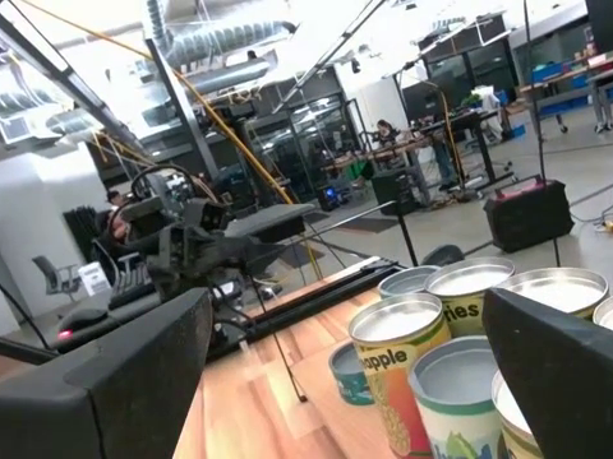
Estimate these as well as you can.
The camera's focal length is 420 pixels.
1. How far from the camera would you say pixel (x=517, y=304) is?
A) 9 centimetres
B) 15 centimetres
A
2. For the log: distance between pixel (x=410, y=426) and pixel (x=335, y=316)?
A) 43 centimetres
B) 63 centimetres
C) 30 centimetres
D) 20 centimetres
A
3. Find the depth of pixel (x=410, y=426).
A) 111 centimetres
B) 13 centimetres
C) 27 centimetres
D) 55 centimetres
C
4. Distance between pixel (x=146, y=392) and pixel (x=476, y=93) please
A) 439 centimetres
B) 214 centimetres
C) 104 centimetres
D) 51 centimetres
A
